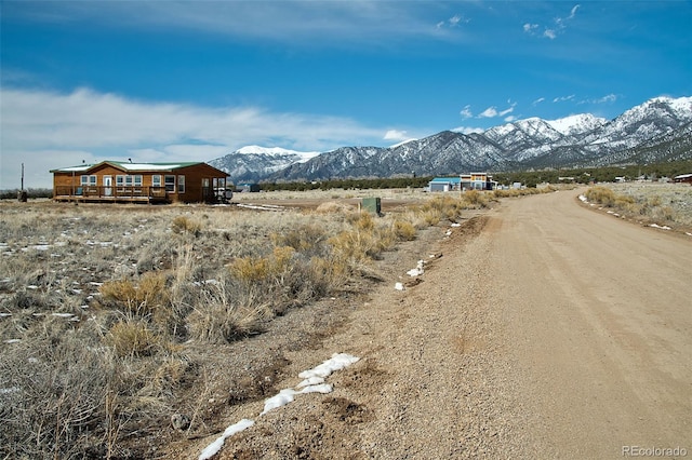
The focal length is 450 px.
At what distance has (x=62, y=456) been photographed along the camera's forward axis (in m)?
3.23

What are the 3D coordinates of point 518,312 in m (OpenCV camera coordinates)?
(2.47, 1.19, 6.52)

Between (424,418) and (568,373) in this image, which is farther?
(568,373)

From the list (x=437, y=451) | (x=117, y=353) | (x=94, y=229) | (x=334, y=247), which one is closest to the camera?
(x=437, y=451)

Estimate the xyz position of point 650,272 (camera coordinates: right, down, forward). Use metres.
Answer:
(6.01, 0.84, 8.98)

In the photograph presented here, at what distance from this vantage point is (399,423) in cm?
367

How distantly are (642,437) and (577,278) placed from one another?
576 centimetres

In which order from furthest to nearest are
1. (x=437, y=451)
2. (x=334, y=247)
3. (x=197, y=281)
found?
(x=334, y=247) > (x=197, y=281) > (x=437, y=451)

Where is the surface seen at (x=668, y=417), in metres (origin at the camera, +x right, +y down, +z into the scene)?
(2.56, 1.49, 3.61)

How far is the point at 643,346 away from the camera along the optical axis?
202 inches

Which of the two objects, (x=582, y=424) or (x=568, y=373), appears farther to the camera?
(x=568, y=373)

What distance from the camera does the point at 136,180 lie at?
39500mm

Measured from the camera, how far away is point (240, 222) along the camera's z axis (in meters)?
20.4

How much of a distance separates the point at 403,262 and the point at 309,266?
11.8 feet

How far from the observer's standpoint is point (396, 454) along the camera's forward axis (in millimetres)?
3264

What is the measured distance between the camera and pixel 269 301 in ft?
24.3

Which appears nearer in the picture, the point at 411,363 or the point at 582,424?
the point at 582,424

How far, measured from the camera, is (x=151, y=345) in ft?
17.7

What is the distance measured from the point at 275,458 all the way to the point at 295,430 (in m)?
0.40

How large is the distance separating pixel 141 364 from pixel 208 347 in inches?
37.7

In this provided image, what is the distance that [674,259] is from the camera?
10.3 metres

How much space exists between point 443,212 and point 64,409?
23630mm

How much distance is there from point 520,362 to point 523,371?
251mm
